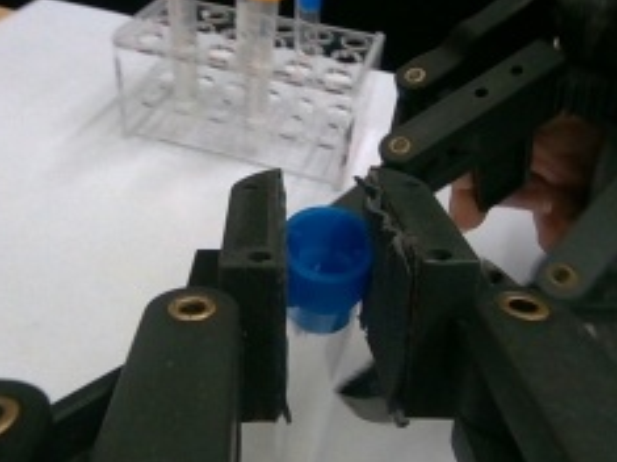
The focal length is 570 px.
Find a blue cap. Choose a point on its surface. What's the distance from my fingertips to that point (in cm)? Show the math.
Where the fingertips would meet: pixel (318, 238), depth ≈ 11.4 cm
Blue cap: pixel (326, 229), depth ≈ 10.2 cm
Ahead = object depth - fingertip depth = 10.2 - 11.4 = -1.2 cm
Right of the fingertips ≈ 0.0 cm
Down from the fingertips ≈ -0.2 cm
Total distance = sqrt(ahead^2 + right^2 + down^2) = sqrt((-1.2)^2 + 0.0^2 + (-0.2)^2) = 1.2 cm
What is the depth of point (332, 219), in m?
0.102
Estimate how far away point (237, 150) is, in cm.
38.0
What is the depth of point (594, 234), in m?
0.109
